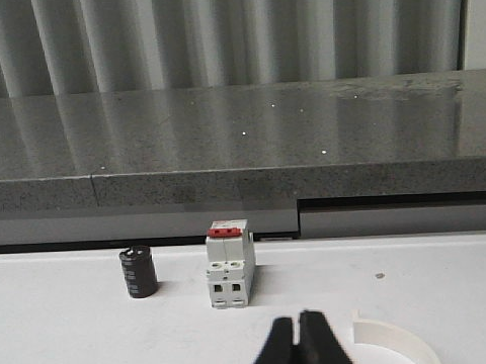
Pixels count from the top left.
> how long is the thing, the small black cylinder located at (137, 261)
5.1 centimeters
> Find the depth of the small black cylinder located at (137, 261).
48.7 centimeters
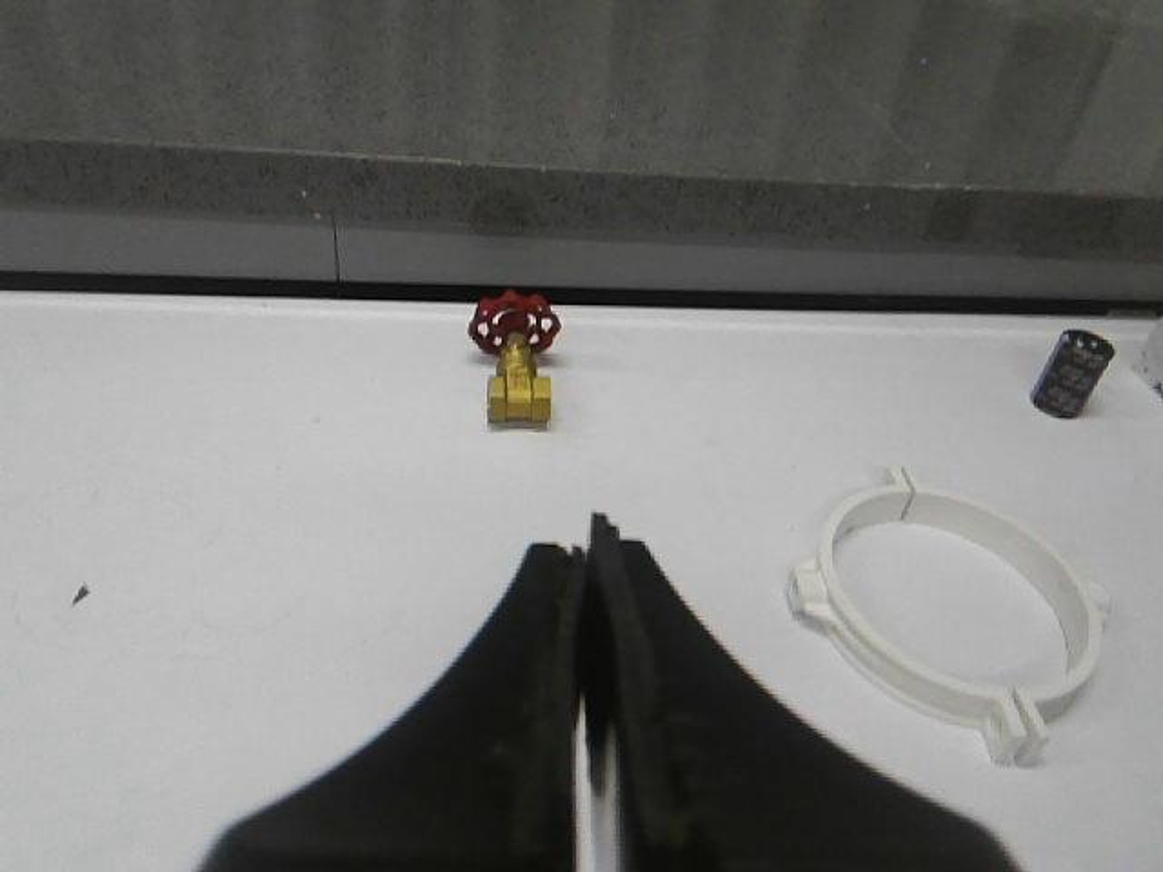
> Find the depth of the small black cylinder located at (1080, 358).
52.0 centimeters
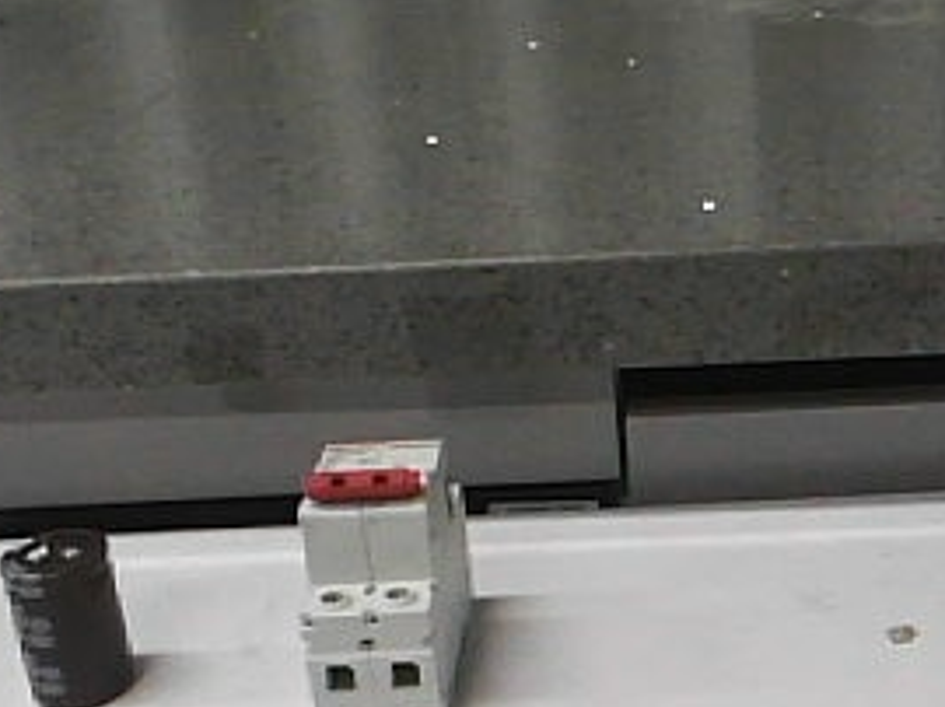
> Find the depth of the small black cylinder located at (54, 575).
48.5 centimeters
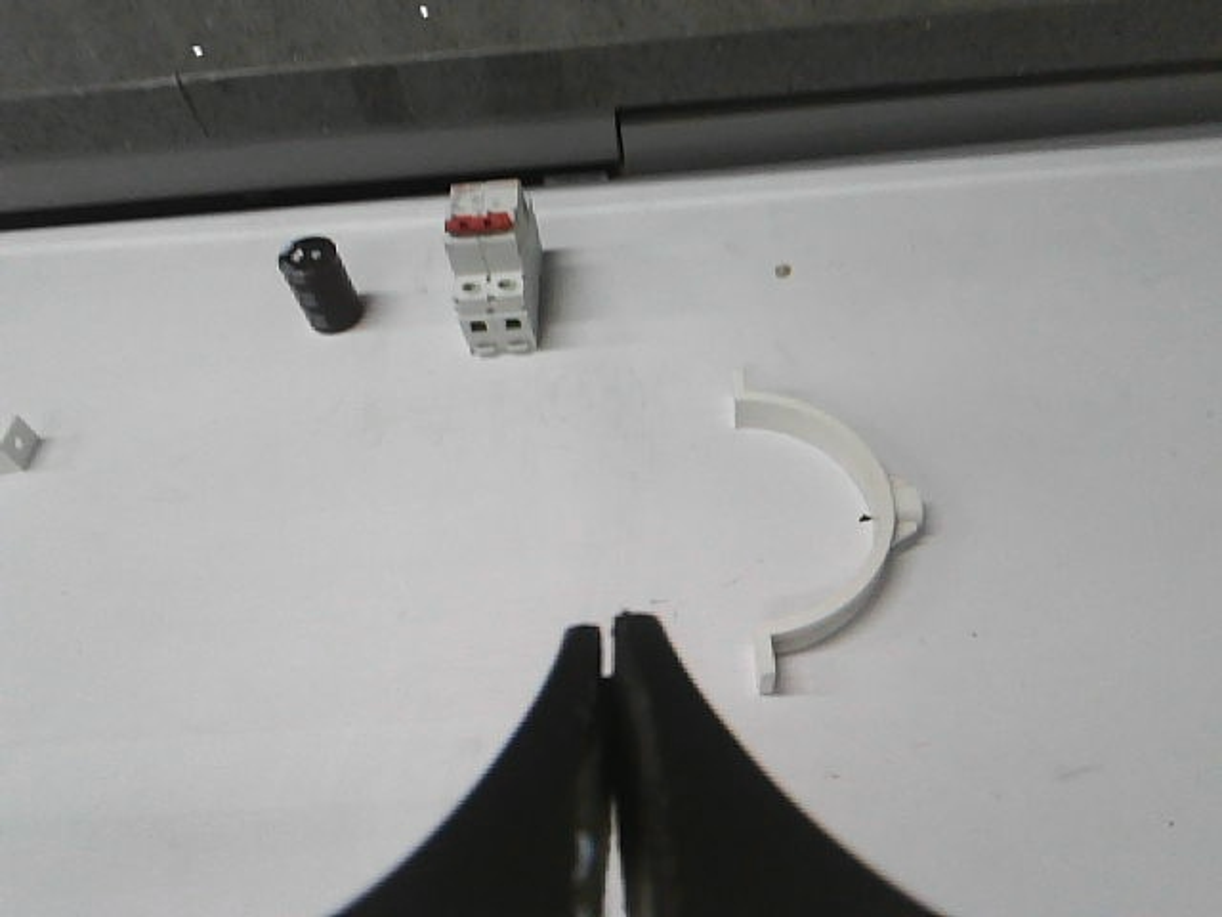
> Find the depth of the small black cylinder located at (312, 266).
47.4 centimeters
